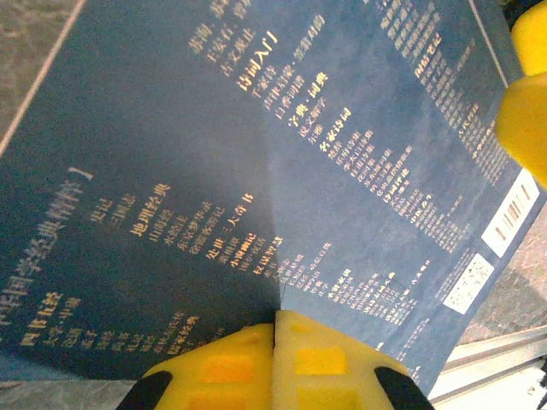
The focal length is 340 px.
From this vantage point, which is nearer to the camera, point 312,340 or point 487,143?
point 312,340

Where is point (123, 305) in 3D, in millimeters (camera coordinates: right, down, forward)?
(-31, 21, 70)

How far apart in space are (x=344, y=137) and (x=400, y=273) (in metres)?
0.058

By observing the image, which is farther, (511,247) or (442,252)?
(511,247)

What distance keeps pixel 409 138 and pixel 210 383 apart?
78 mm

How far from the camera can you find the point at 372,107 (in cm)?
8.2

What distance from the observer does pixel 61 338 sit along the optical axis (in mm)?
66

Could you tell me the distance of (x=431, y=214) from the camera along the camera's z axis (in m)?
0.111

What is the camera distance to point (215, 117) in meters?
0.065

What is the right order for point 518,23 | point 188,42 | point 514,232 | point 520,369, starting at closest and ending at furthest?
point 188,42 → point 518,23 → point 514,232 → point 520,369

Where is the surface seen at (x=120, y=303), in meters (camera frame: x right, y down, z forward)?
(-0.031, 0.020, 0.070)

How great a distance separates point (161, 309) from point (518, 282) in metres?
0.212

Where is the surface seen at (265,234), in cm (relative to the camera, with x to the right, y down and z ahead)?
(-0.1, 0.7, 8.1)

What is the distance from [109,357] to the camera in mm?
73

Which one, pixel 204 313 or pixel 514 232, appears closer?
pixel 204 313

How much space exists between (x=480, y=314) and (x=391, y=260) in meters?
0.121

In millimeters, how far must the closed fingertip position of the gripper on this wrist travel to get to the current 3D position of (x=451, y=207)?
74

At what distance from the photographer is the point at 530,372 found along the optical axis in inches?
11.98

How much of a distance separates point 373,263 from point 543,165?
5.0 centimetres

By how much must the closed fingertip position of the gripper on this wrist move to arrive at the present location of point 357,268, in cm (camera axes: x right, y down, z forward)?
(2.6, -1.6, 0.8)

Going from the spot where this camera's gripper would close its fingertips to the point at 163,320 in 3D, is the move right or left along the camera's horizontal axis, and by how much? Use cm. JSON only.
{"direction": "left", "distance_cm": 2.5}

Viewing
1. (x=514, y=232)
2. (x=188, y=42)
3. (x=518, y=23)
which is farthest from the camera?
(x=514, y=232)

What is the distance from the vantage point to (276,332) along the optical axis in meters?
0.078

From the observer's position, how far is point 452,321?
0.147 metres

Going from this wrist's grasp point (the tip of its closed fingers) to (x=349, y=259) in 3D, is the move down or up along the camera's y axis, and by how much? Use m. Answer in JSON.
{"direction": "up", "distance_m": 0.019}

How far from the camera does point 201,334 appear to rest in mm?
83

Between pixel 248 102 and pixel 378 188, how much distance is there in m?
0.046
